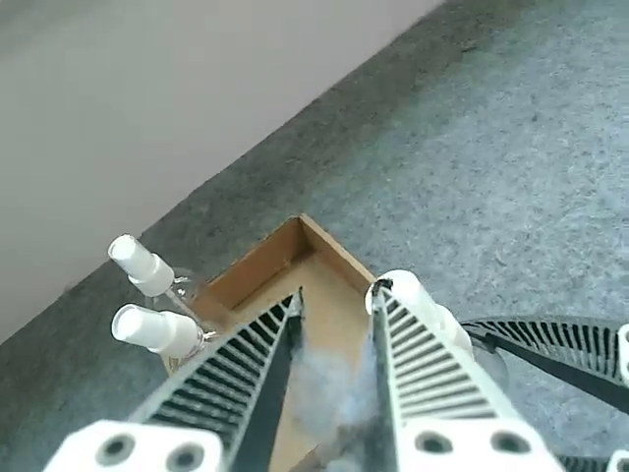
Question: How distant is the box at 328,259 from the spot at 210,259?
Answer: 0.127 m

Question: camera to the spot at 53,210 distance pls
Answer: 0.416 m

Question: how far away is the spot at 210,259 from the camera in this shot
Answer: 0.430 m

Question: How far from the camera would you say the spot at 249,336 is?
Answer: 0.116 m

